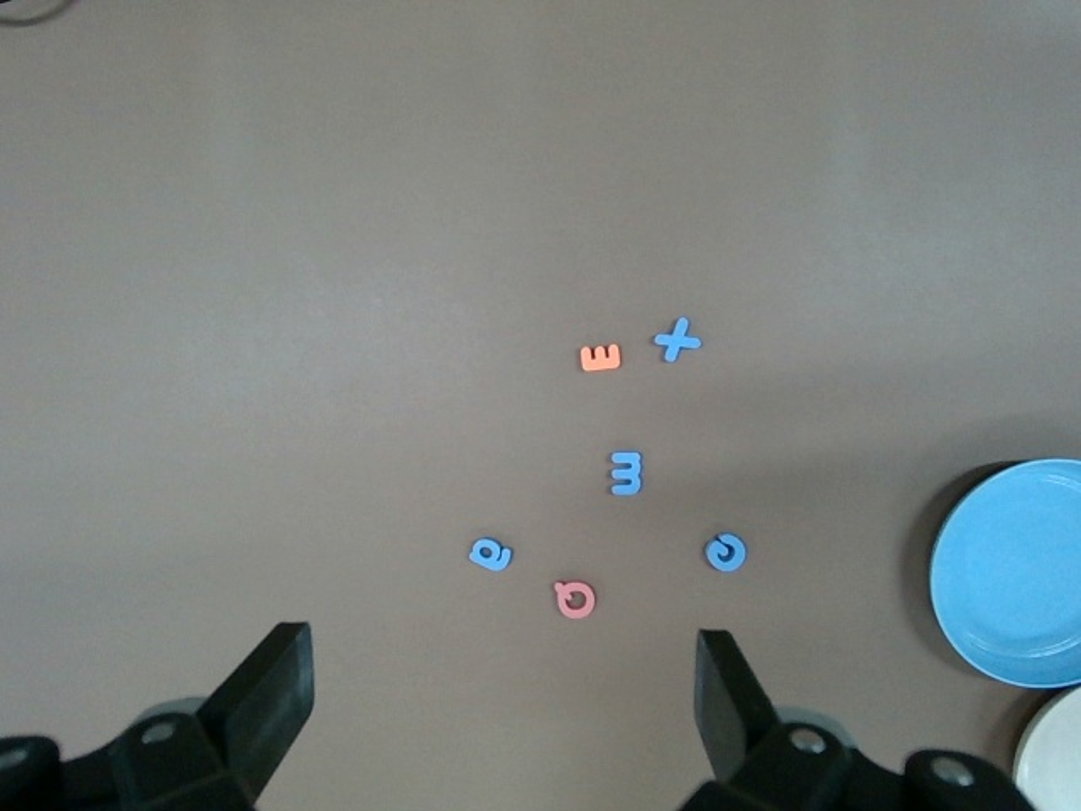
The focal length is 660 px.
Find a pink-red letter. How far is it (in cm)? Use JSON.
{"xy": [575, 598], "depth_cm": 57.8}
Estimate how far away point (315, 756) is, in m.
0.597
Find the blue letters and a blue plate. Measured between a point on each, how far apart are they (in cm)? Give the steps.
Blue letters: at (625, 472), depth ≈ 56.5 cm
Blue plate: at (1014, 576), depth ≈ 56.9 cm
Gap across the image ≈ 35.5 cm
Depth gap = 56.9 − 56.5 = 0.4 cm
Straight-line distance = √(gap across the image² + depth gap²) = √(35.5² + 0.4²) = 35.5 cm
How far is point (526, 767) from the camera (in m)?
0.595
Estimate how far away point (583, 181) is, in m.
0.551
